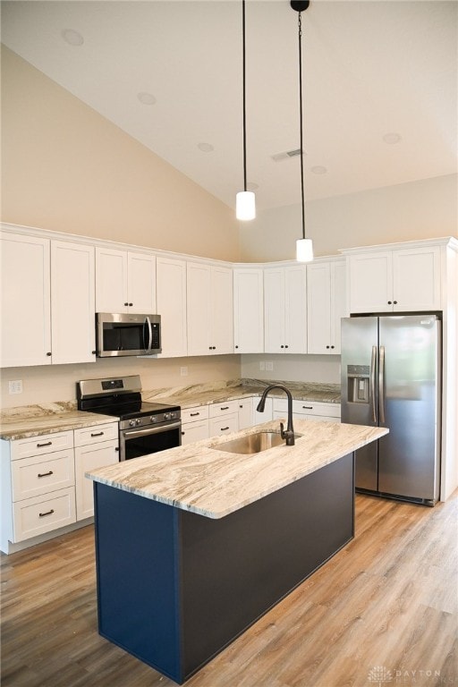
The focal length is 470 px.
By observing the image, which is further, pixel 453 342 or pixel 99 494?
pixel 453 342

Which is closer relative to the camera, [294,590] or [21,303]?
[294,590]

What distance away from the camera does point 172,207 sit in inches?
212

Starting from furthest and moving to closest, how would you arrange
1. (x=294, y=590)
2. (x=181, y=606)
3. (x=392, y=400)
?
(x=392, y=400), (x=294, y=590), (x=181, y=606)

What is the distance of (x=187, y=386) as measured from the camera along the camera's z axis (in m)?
5.57

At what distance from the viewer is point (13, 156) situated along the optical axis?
3.91m

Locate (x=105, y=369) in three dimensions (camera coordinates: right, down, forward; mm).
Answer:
(-1222, 260, 4633)

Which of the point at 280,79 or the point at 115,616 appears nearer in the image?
the point at 115,616

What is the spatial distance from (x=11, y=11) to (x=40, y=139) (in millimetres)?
919

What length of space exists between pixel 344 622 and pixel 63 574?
180 centimetres

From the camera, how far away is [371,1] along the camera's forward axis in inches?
114

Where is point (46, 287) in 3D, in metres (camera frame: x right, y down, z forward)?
(-1.48, -0.45, 3.80)

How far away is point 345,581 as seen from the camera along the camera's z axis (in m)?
2.99

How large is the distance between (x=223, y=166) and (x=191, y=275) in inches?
49.3

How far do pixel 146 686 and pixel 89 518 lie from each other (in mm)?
1966

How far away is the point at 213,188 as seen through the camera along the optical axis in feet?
18.8

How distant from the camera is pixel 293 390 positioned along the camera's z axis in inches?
227

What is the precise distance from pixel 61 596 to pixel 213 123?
4.04 metres

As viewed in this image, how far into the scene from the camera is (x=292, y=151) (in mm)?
4734

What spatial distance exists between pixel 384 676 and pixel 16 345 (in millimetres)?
3156

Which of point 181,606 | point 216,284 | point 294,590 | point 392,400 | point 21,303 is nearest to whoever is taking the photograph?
point 181,606

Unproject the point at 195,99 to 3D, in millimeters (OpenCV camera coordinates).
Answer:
(-296, -2154, 4152)

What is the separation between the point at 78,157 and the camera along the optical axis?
4.41 m
